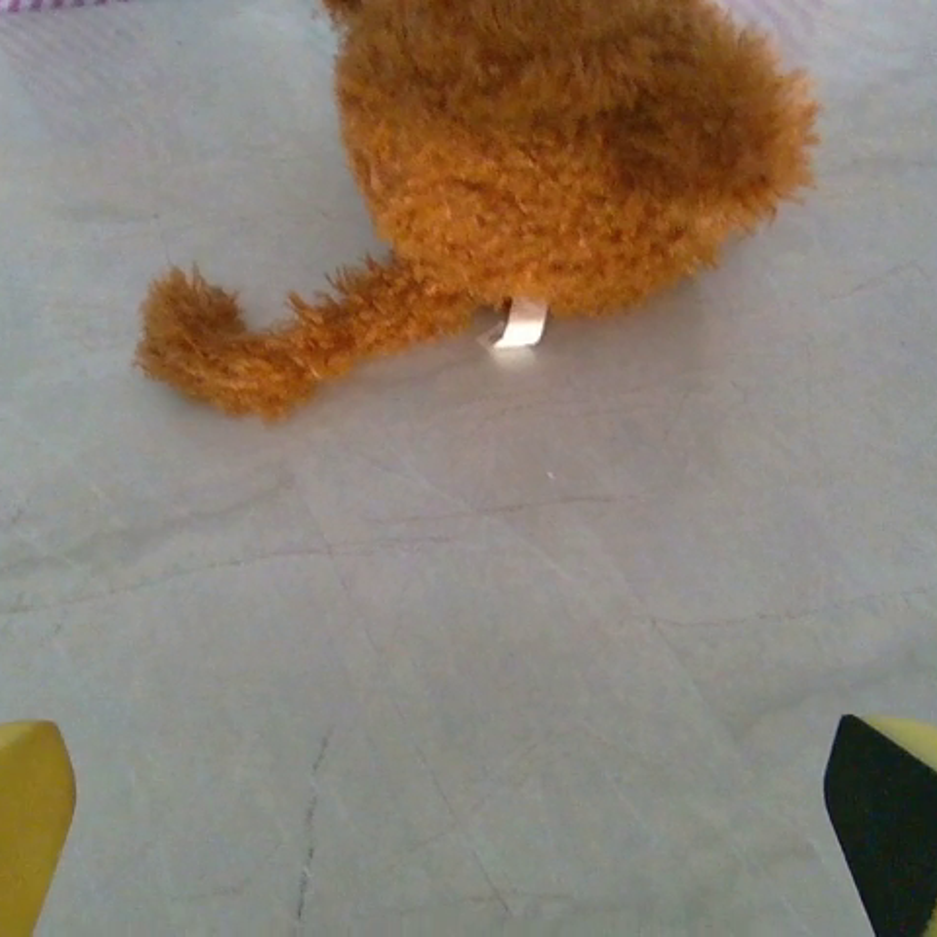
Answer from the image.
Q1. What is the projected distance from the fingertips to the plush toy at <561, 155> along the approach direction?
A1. Roughly 11.0 cm.

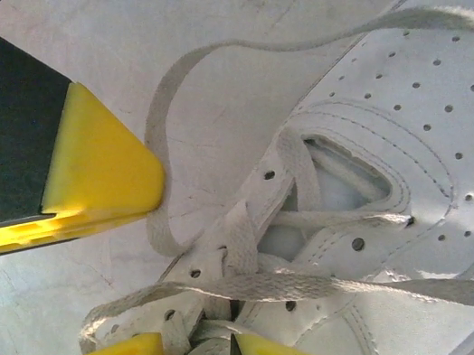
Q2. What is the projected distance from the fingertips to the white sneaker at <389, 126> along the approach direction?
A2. Roughly 3.2 cm.

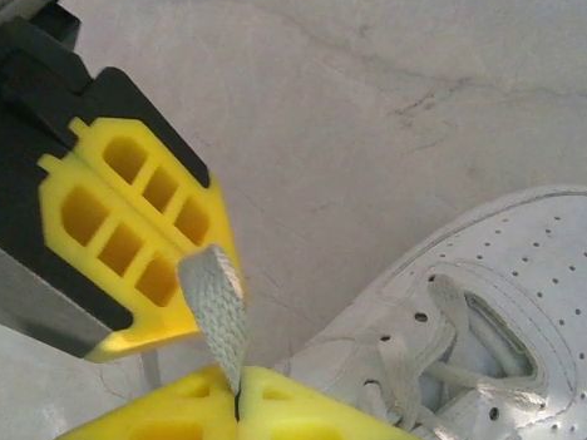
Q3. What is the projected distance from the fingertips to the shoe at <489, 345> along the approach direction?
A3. Roughly 4.5 cm.

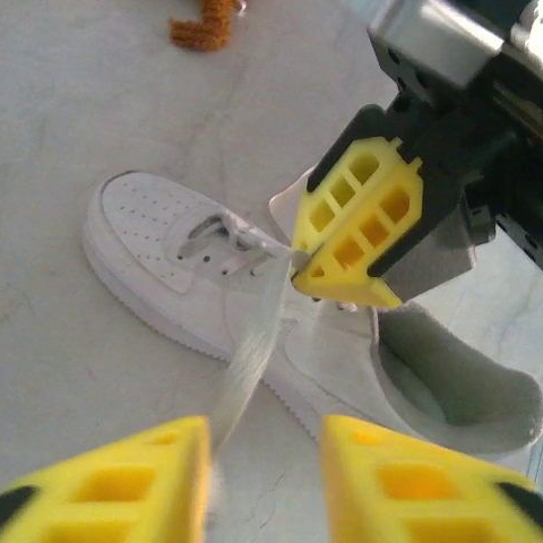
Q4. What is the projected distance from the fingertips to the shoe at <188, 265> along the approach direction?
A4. Roughly 15.4 cm.

